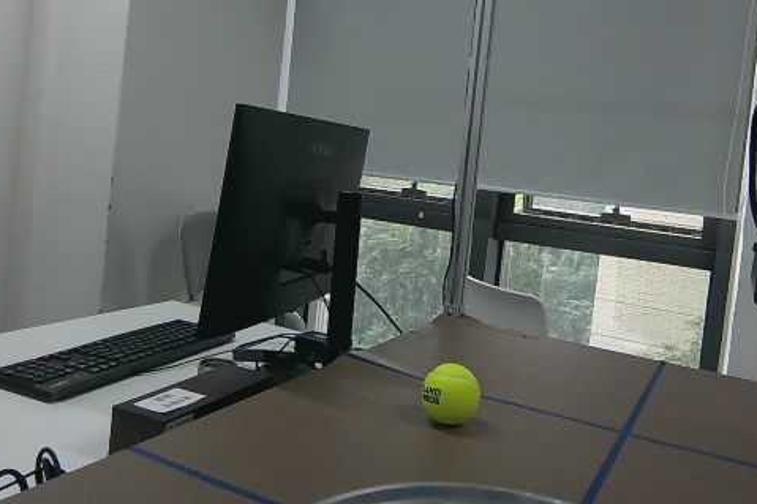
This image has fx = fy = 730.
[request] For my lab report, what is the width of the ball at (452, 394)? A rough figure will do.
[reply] 7 centimeters
